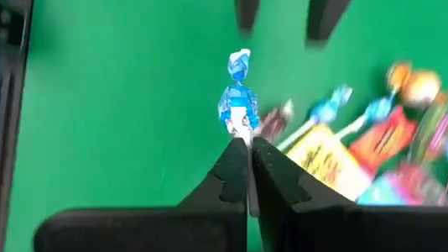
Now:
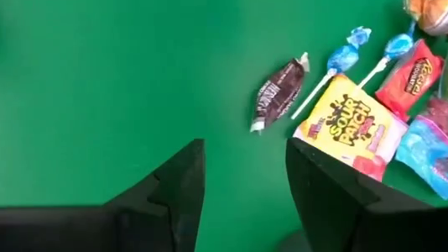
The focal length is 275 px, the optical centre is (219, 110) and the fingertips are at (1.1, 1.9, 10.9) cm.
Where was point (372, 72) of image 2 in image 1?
[350, 126]
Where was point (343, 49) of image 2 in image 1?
[325, 103]
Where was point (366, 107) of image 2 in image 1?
[338, 156]
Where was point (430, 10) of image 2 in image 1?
[410, 83]
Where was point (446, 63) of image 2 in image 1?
[418, 131]
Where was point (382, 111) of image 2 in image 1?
[352, 162]
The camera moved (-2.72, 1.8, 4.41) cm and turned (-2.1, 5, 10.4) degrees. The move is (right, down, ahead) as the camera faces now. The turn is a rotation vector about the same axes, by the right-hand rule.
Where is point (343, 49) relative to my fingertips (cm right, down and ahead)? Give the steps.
Match in image 1: (325, 103)
Lens distortion: small
Corrected for the turn = (325, 103) rotated by (2.1, -5, -10.4) degrees = (295, 77)
Parallax in x = 295 - 343 = -48 px
Pixels from centre = 295 - 219 = 76 px
Depth = (focal length × move right - pixels from centre × move ahead) / parallax = (275 × (-2.72) - 76 × 4.41) / (-48) = (-748 - 335.16) / (-48) = -1083.16 / (-48) = 22.6 cm
Right of the camera ≈ 10.3 cm
Down from the camera ≈ -5.0 cm
From the fingertips = (right, down, depth) - fingertips = (10.3, -5.0, 22.6) - (1.1, 1.9, 10.9) = (9.2, -6.9, 11.7) cm
Is that point where the fingertips would close? no
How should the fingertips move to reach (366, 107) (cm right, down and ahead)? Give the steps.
Match in image 1: (338, 156)
Lens distortion: small
Corrected for the turn = (338, 156) rotated by (2.1, -5, -10.4) degrees = (315, 125)
Parallax in x = 315 - 366 = -51 px
Pixels from centre = 315 - 219 = 96 px
Depth = (focal length × move right - pixels from centre × move ahead) / parallax = (275 × (-2.72) - 96 × 4.41) / (-51) = (-748 - 423.36) / (-51) = -1171.36 / (-51) = 23.0 cm
Right of the camera = (x - centre x) × depth / focal length = (366 - 219) × 23.0 / 275 = 12.3 cm
Down from the camera = (y - centre y) × depth / focal length = (107 - 110) × 23.0 / 275 = -0.3 cm
From the fingertips = (right, down, depth) - fingertips = (12.3, -0.3, 23.0) - (1.1, 1.9, 10.9) = (11.2, -2.2, 12.1) cm
Is that point where the fingertips would close? no
